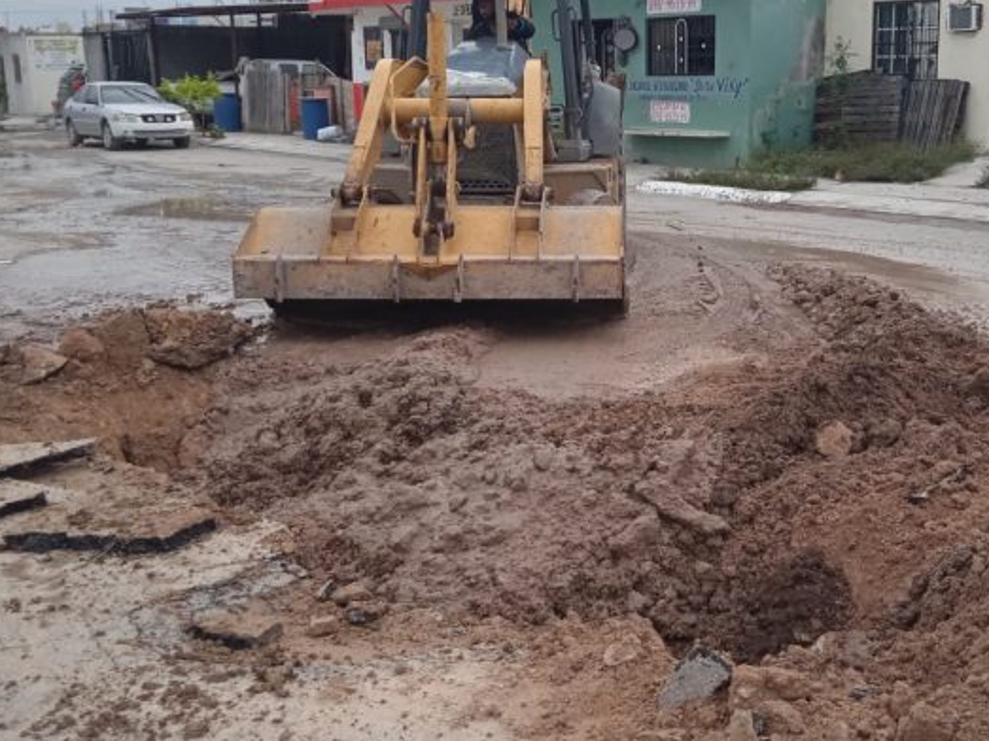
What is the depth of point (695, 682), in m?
4.141
